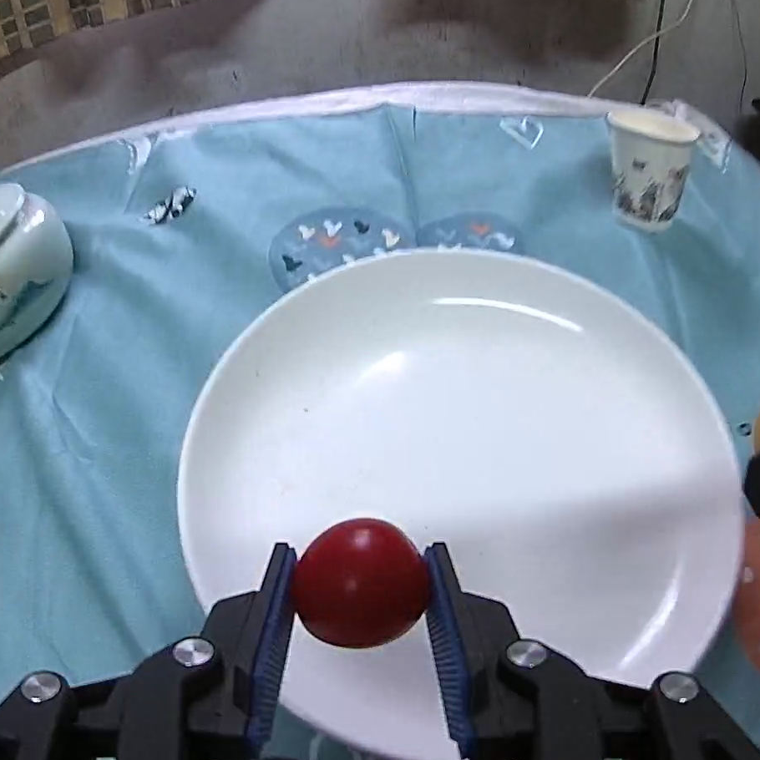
> If someone who confuses left with right were asked to point at the object on the right here, which would they point at, the red cherry tomato @ (359,583) or the paper cup? Return JSON.
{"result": "the red cherry tomato"}
> After the wrist spins the camera half a turn around its viewing axis, where would the paper cup be relative to the red cherry tomato @ (359,583): left or right? Return JSON.
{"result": "left"}
> Reading the image line by line, starting at the top like a page of text, which of the paper cup or the red cherry tomato @ (359,583) comes later? Return JSON.
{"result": "the red cherry tomato"}
> Suppose the red cherry tomato @ (359,583) and the paper cup were shifted, keeping their distances from the camera, so it looked straight through both. Which would be at the back, the paper cup or the red cherry tomato @ (359,583)? Return JSON.
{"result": "the paper cup"}
